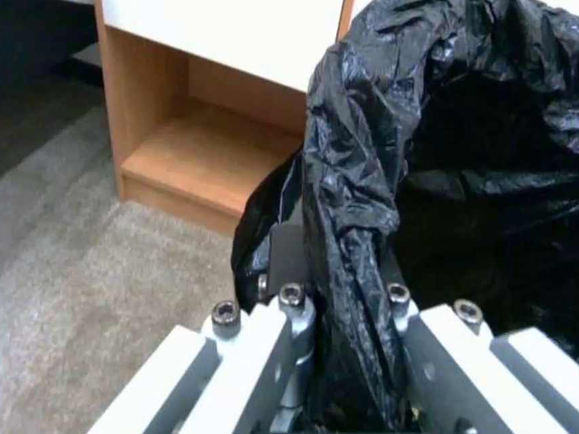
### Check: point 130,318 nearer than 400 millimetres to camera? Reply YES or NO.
NO.

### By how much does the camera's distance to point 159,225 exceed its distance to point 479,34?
Roughly 532 millimetres.

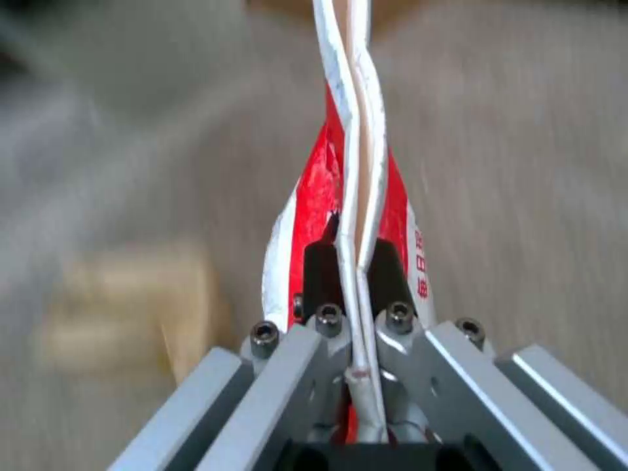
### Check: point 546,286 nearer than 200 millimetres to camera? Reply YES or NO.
NO.

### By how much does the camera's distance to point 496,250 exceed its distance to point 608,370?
Roughly 81 millimetres.

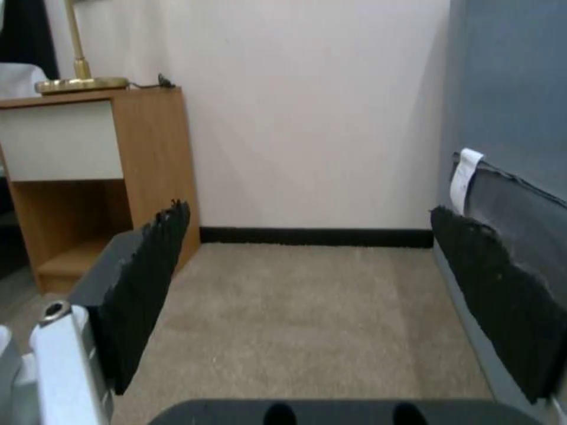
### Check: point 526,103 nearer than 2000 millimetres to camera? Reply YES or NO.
YES.

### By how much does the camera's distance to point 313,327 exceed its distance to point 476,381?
Roughly 159 millimetres.

